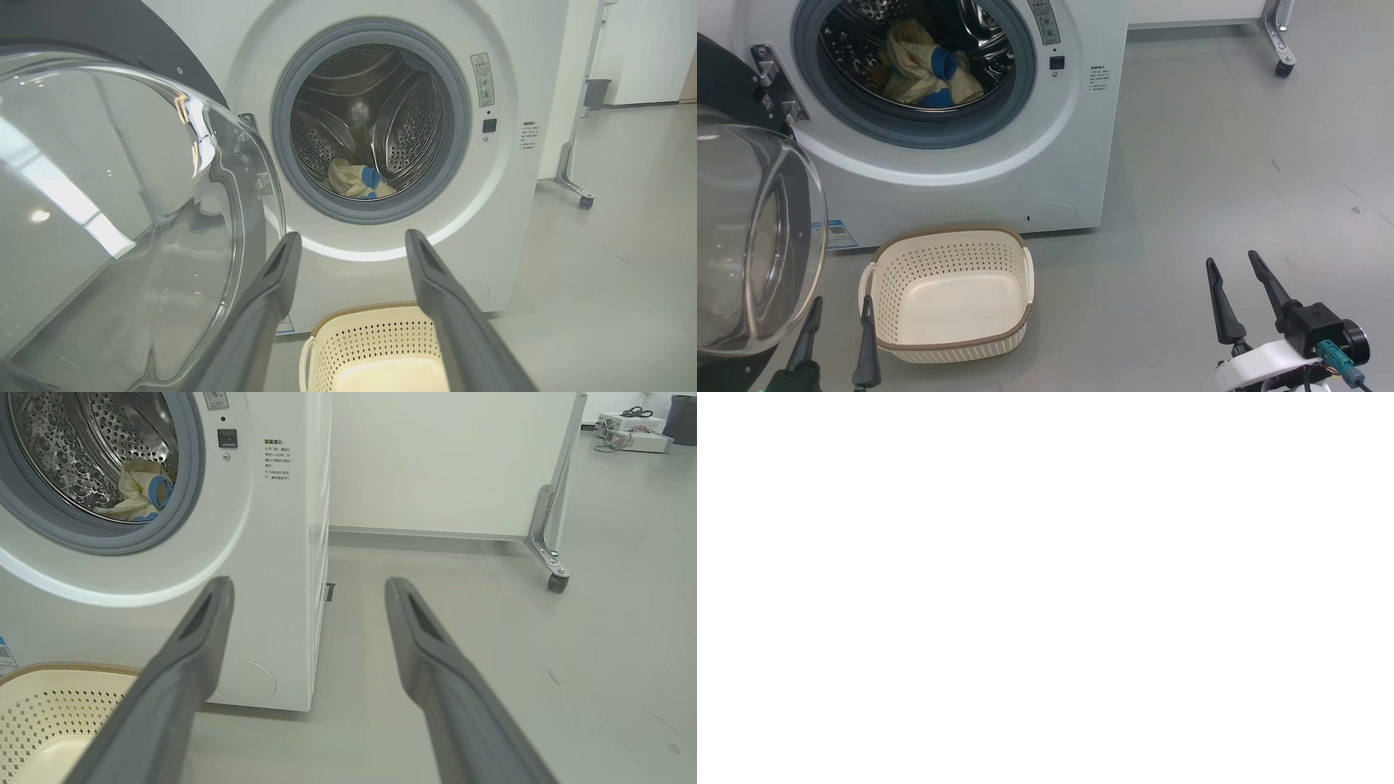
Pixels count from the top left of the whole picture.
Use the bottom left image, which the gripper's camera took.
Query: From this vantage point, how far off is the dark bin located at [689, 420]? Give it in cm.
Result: 291.1 centimeters.
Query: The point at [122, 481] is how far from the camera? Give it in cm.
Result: 66.5 centimeters.
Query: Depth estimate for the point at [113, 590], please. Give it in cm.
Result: 51.6 centimeters.
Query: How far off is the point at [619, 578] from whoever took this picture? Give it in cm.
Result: 114.5 centimeters.
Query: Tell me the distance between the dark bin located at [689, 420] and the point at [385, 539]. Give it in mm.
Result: 2962 millimeters.
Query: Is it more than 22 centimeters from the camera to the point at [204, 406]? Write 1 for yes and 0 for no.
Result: 1
